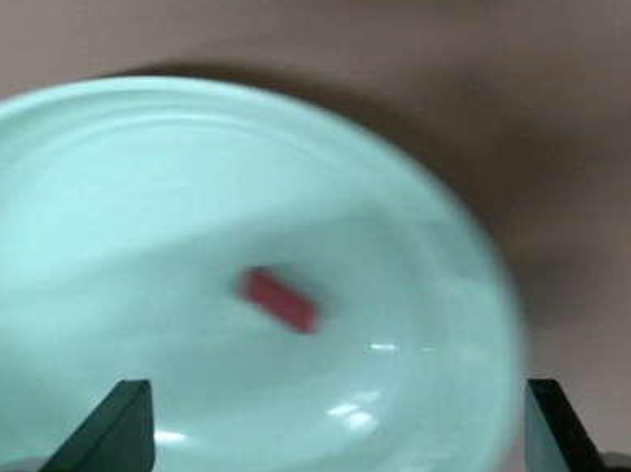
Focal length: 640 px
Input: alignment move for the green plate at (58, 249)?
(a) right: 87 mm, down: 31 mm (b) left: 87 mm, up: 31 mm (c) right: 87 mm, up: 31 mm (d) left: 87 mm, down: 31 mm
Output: b
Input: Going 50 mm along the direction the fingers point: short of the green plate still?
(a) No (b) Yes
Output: a
